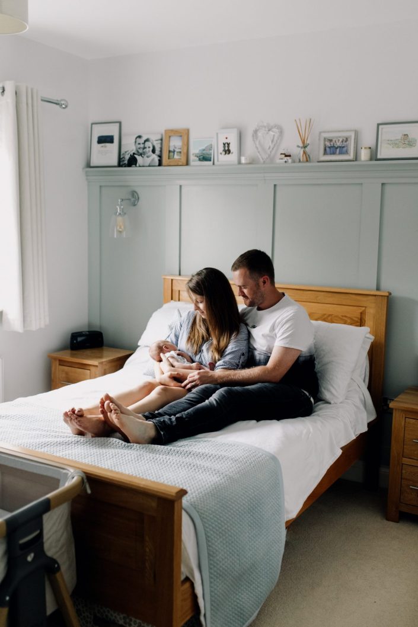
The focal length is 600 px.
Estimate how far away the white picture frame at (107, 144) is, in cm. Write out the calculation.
Opposite edges: (105, 122), (105, 167)
Actual size ≈ 30.0 cm
Size in the image = 167 − 122 = 45 px
Depth = focal length × actual size ÷ size in the image = 600 × 30.0 ÷ 45 = 400.0 cm
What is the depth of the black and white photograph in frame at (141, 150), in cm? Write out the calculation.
Opposite edges: (121, 150), (161, 150)
Actual size ≈ 26.2 cm
Size in the image = 161 − 121 = 40 px
Depth = focal length × actual size ÷ size in the image = 600 × 26.2 ÷ 40 = 393.0 cm
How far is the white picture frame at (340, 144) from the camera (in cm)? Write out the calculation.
Opposite edges: (318, 146), (356, 146)
Actual size ≈ 20.4 cm
Size in the image = 356 − 318 = 38 px
Depth = focal length × actual size ÷ size in the image = 600 × 20.4 ÷ 38 = 322.1 cm
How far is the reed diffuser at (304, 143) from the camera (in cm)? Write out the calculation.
Opposite edges: (305, 118), (305, 162)
Actual size ≈ 24.4 cm
Size in the image = 162 − 118 = 44 px
Depth = focal length × actual size ÷ size in the image = 600 × 24.4 ÷ 44 = 332.7 cm
